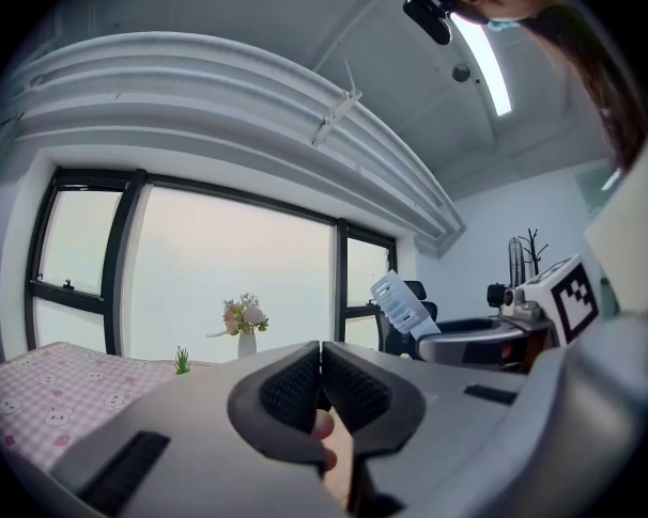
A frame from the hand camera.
the fan at (x=403, y=302) depth from viewpoint (centimeters) ... 15.1
point (x=448, y=362) depth from viewpoint (centimeters) ... 10.9
point (x=240, y=241) depth from viewpoint (centimeters) ... 108.4
point (x=301, y=147) depth from viewpoint (centimeters) ... 98.2
point (x=286, y=208) depth from viewpoint (centimeters) ... 126.1
